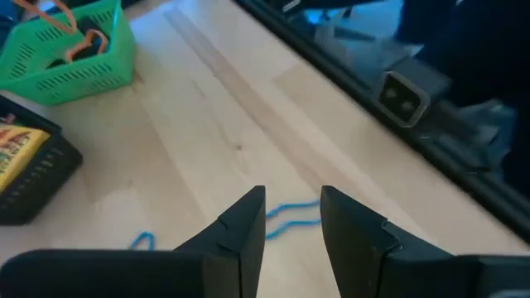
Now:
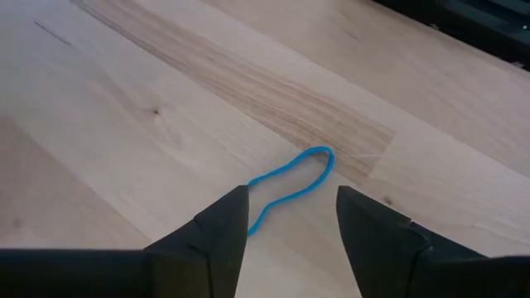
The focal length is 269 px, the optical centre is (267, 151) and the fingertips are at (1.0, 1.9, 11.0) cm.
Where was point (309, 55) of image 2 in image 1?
[339, 145]
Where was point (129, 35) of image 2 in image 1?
[240, 102]
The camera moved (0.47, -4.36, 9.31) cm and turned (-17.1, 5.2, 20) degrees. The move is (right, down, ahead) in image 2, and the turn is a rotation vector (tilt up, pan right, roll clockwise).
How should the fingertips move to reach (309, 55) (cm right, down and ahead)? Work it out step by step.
Same point in image 1: (339, 145)
Lens distortion: small, but there's too little parallax to triangulate reliably
Depth ≈ 15.6 cm
Right of the camera = (x − centre x) × depth / focal length = (309 − 267) × 15.6 / 269 = 2.4 cm
Down from the camera = (y − centre y) × depth / focal length = (55 − 151) × 15.6 / 269 = -5.6 cm
Offset = (right, down, depth) − fingertips = (2.4, -5.6, 15.6) − (1.0, 1.9, 11.0) = (1.4, -7.5, 4.6) cm
Between the fingers? no
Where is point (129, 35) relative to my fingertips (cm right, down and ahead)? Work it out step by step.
Same point in image 1: (240, 102)
Lens distortion: small
Corrected for the turn = (240, 102) rotated by (17.1, -5.2, -20) degrees = (179, 30)
Shift in x = 179 − 129 = 50 px
Pixels from centre = 179 − 267 = -88 px
Depth = (focal length × move right − pixels from centre × move ahead) / shift = (269 × 0.47 − (-88) × 9.31) / 50 = (126.43 − (-819.28)) / 50 = 945.71 / 50 = 18.9 cm
Right of the camera ≈ -9.8 cm
Down from the camera ≈ -8.3 cm
Offset = (right, down, depth) − fingertips = (-9.8, -8.3, 18.9) − (1.0, 1.9, 11.0) = (-10.8, -10.2, 7.9) cm
Between the fingers? no
